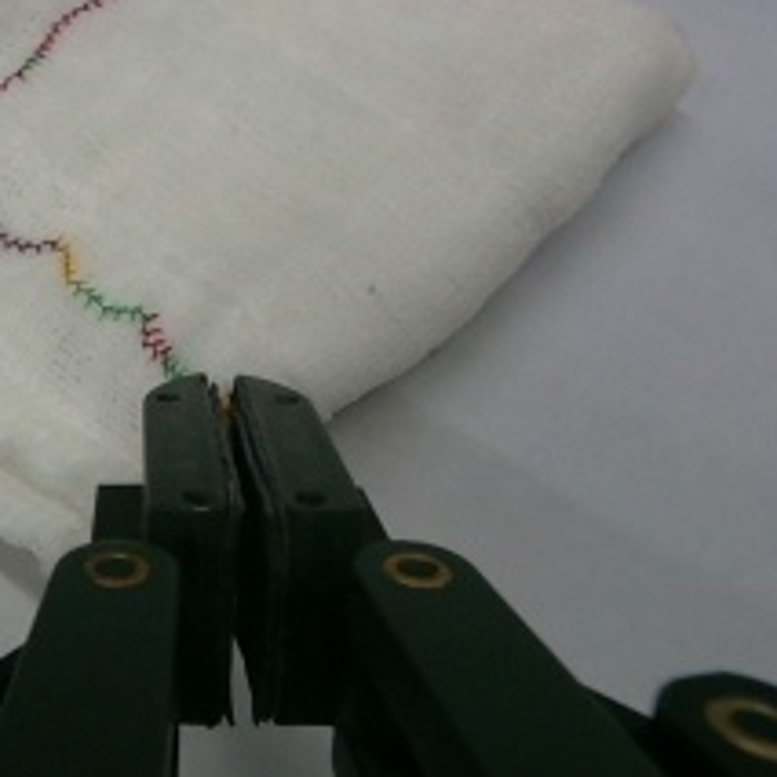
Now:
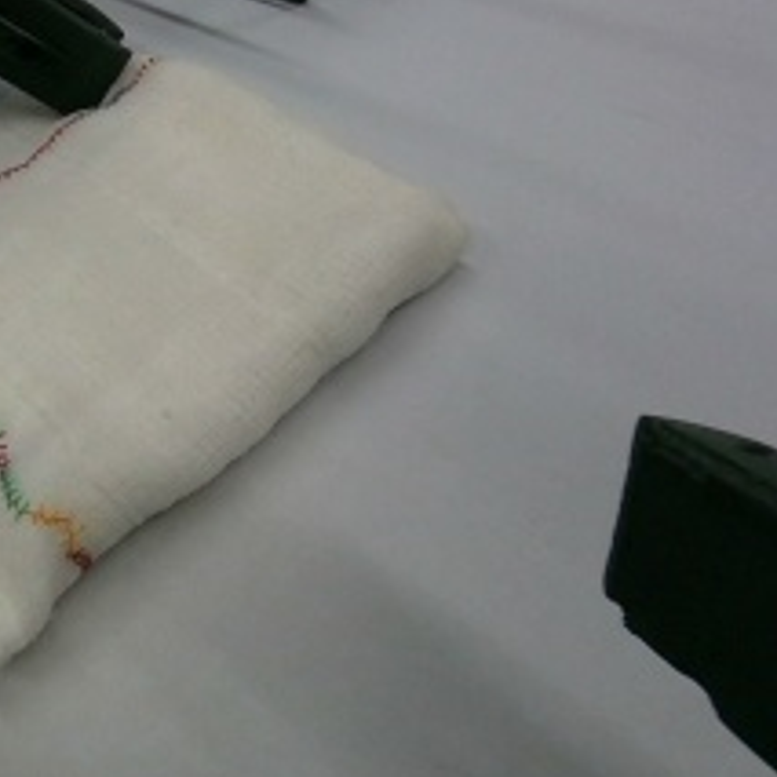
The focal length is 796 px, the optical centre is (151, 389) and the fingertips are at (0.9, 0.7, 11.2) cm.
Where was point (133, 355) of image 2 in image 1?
[313, 224]
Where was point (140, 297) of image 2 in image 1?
[304, 148]
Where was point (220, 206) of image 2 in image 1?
[389, 38]
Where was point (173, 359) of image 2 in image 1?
[366, 227]
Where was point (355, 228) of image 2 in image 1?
[575, 61]
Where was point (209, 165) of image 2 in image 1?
out of view
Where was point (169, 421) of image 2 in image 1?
[374, 295]
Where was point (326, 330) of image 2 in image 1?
[550, 191]
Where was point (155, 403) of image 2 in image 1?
[352, 275]
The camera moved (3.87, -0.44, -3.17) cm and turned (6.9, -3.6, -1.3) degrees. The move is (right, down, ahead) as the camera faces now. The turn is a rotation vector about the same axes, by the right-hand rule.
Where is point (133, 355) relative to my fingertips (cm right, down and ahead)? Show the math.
In image 1: (313, 224)
Lens distortion: small
Without the rotation = (313, 224) rotated by (-6.9, 3.6, 1.3) degrees = (365, 325)
Shift in x = 365 − 133 = 232 px
Pixels from centre = 365 − 151 = 214 px
Depth = (focal length × move right − pixels from centre × move ahead) / shift = (796 × 3.87 − 214 × (-3.17)) / 232 = (3080.52 − (-678.38)) / 232 = 3758.9 / 232 = 16.2 cm
Right of the camera = (x − centre x) × depth / focal length = (133 − 151) × 16.2 / 796 = -0.4 cm
Down from the camera = (y − centre y) × depth / focal length = (355 − 389) × 16.2 / 796 = -0.7 cm
From the fingertips = (right, down, depth) − fingertips = (-0.4, -0.7, 16.2) − (0.9, 0.7, 11.2) = (-1.3, -1.4, 5.0) cm
Between the fingers? no
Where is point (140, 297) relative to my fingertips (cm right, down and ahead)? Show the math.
In image 1: (304, 148)
Lens distortion: small
Without the rotation = (304, 148) rotated by (-6.9, 3.6, 1.3) degrees = (356, 251)
Shift in x = 356 − 140 = 216 px
Pixels from centre = 356 − 151 = 205 px
Depth = (focal length × move right − pixels from centre × move ahead) / shift = (796 × 3.87 − 205 × (-3.17)) / 216 = (3080.52 − (-649.85)) / 216 = 3730.37 / 216 = 17.3 cm
Right of the camera = (x − centre x) × depth / focal length = (140 − 151) × 17.3 / 796 = -0.2 cm
Down from the camera = (y − centre y) × depth / focal length = (297 − 389) × 17.3 / 796 = -2.0 cm
From the fingertips = (right, down, depth) − fingertips = (-0.2, -2.0, 17.3) − (0.9, 0.7, 11.2) = (-1.1, -2.7, 6.1) cm
Between the fingers? no
